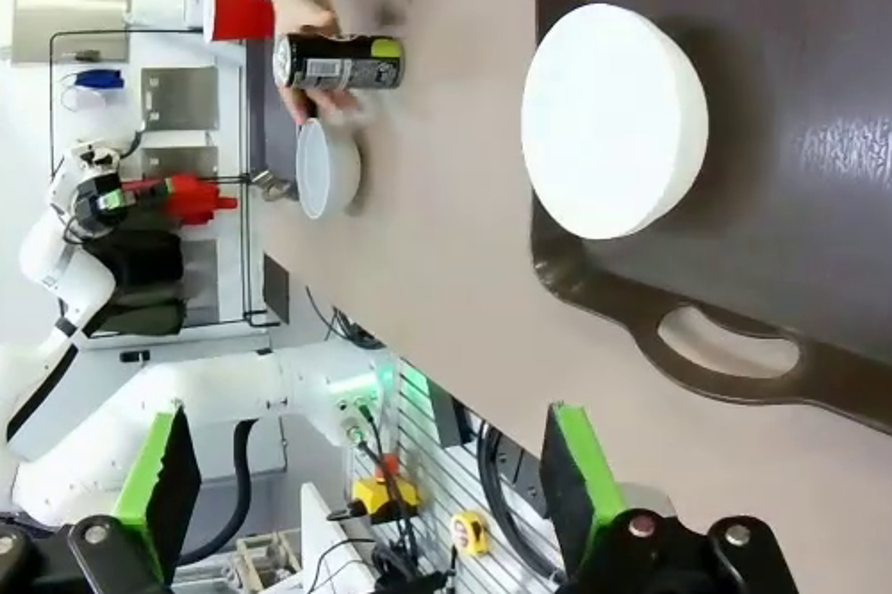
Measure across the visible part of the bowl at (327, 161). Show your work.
Actual span ≈ 9.6 cm
Edge pixels: (328, 125), (328, 216)
Span in pixels = 216 - 125 = 91 px
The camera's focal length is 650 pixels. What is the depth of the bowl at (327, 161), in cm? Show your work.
Distance = focal length × actual span / span in pixels = 650 × 9.6 / 91 = 68.6 cm
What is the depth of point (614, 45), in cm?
27.1
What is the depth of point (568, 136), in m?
0.310
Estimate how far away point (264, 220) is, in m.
1.121
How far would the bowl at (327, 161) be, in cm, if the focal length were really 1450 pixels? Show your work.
Distance = focal length × actual span / span in pixels = 1450 × 9.6 / 91 = 153.0 cm
